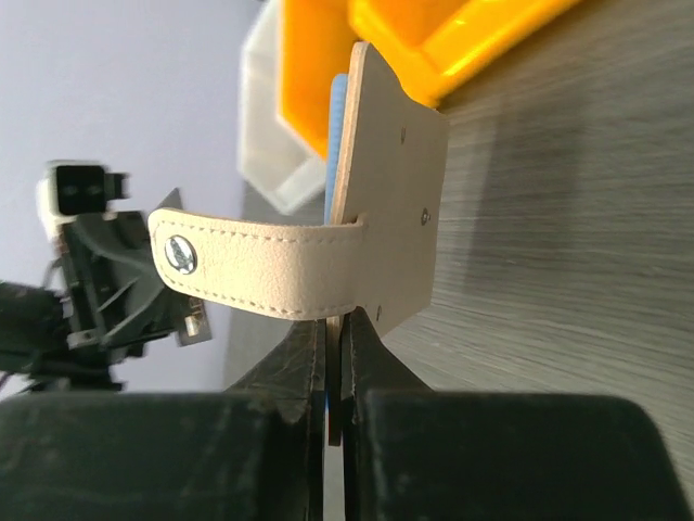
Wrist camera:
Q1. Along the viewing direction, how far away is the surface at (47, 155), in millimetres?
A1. 678 mm

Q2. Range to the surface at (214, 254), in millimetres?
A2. 110 mm

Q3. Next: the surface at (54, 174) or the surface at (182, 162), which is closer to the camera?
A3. the surface at (54, 174)

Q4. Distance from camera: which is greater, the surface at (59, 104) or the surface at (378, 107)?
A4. the surface at (59, 104)

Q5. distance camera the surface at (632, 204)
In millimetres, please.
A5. 196 mm

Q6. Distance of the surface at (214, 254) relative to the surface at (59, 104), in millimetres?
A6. 725 mm

